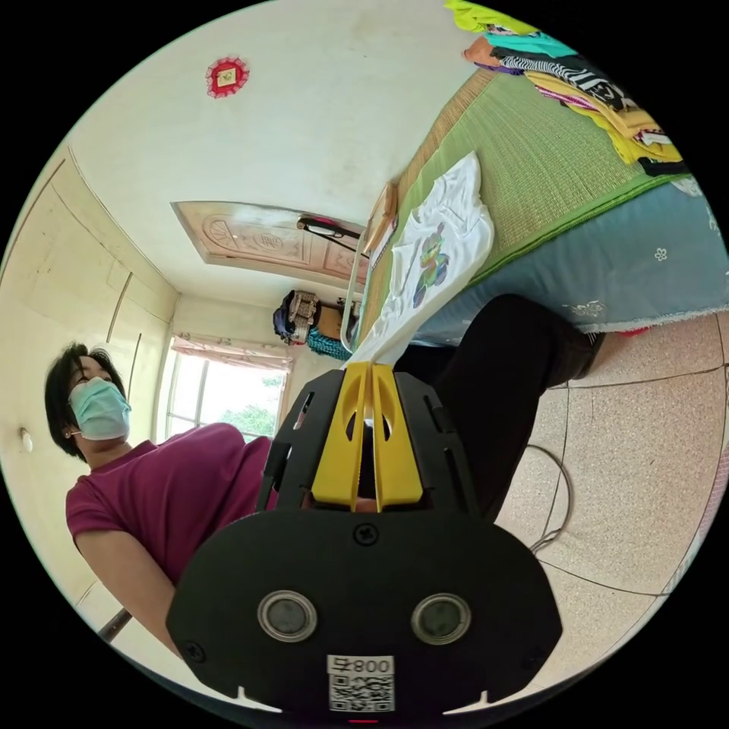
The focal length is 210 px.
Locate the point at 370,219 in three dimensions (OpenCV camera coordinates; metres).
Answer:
(0.020, -1.040, 1.254)

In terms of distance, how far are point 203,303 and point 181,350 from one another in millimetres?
813

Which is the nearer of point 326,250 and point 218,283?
point 326,250

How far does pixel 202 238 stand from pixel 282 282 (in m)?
1.070

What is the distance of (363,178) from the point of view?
3.226 feet

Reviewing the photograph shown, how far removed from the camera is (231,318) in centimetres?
283.2

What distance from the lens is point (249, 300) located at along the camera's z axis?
282.6cm

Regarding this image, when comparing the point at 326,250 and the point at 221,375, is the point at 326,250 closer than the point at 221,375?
Yes

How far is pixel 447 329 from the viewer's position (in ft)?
1.775

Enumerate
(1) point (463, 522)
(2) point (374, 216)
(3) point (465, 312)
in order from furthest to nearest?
(2) point (374, 216) → (3) point (465, 312) → (1) point (463, 522)

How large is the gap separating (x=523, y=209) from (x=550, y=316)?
179 mm

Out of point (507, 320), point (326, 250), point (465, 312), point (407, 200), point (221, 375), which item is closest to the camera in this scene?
point (507, 320)

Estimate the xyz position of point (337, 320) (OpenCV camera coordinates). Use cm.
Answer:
(-39.3, -65.9, 267.9)

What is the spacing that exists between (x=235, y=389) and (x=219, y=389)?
29.2 centimetres

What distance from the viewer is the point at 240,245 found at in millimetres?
1732

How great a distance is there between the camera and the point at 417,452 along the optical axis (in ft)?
0.234

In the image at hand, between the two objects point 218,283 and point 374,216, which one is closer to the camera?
point 374,216

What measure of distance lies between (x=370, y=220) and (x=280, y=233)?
2.873 ft

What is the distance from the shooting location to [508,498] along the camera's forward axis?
666 mm

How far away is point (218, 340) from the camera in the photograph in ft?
8.961

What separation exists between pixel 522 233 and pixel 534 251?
0.038 metres

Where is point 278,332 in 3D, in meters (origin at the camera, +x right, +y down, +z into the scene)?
(-1.177, -0.513, 2.627)

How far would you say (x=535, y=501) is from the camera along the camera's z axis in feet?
1.780
